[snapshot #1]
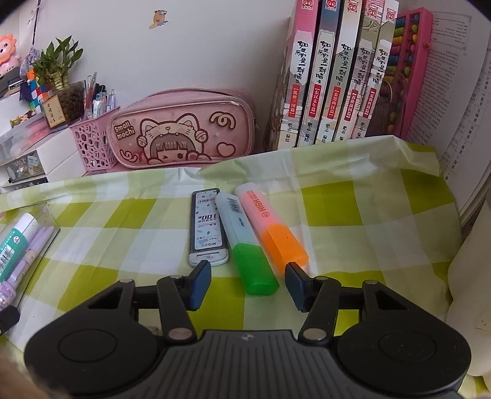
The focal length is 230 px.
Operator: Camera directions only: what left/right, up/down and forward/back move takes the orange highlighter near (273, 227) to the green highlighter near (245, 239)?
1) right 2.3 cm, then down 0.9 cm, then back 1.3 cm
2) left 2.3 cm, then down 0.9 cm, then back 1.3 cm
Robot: 2
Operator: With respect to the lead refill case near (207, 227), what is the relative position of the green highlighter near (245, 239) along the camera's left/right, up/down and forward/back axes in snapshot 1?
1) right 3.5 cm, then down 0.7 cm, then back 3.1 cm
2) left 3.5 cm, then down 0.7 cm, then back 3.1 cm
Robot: 1
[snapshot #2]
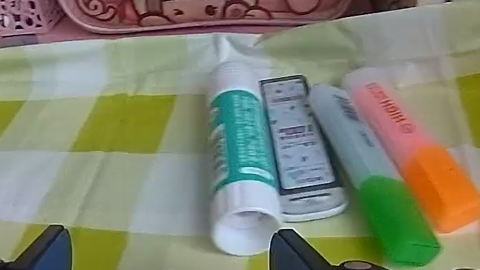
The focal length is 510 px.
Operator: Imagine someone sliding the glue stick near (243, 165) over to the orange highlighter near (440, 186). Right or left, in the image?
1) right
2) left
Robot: 1
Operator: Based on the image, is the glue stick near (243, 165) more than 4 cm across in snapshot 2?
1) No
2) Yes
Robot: 1
